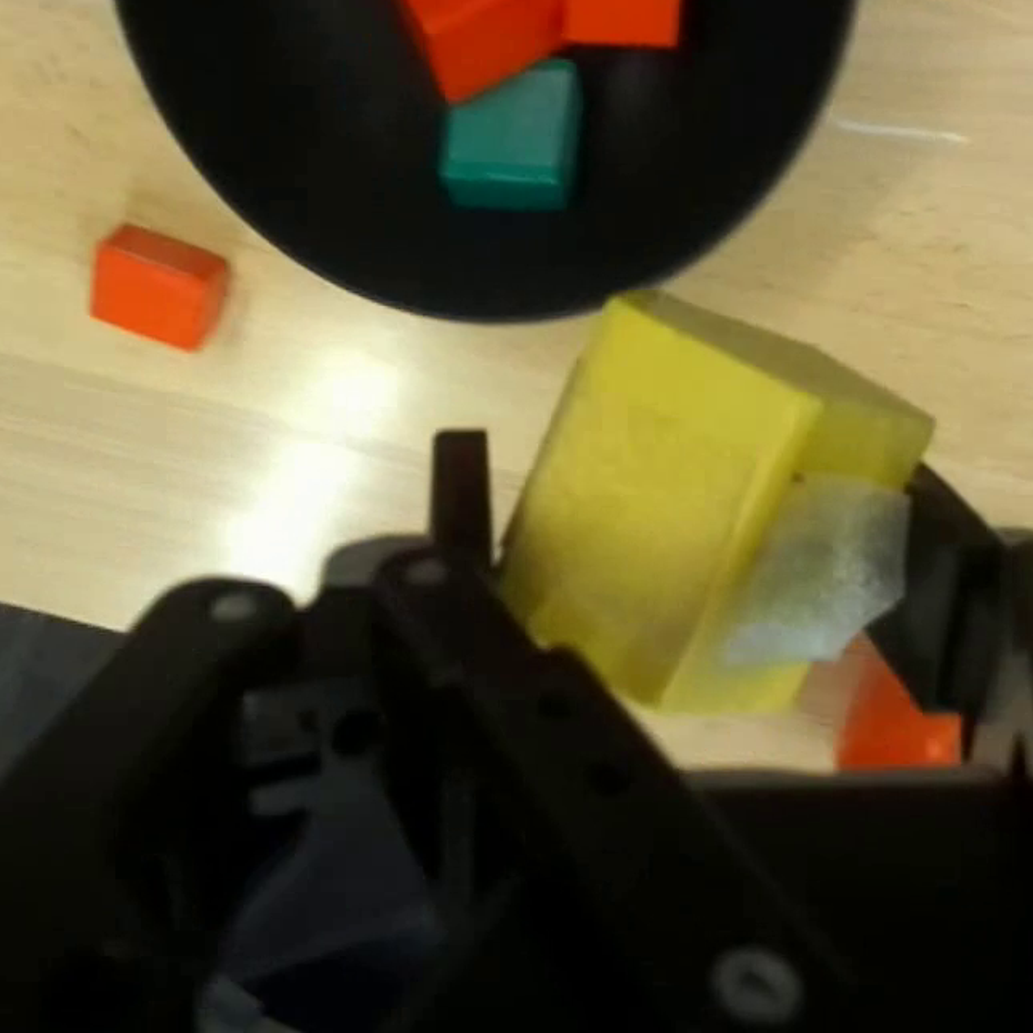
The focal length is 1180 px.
| the teal-green block aperture needed | 36 millimetres. |
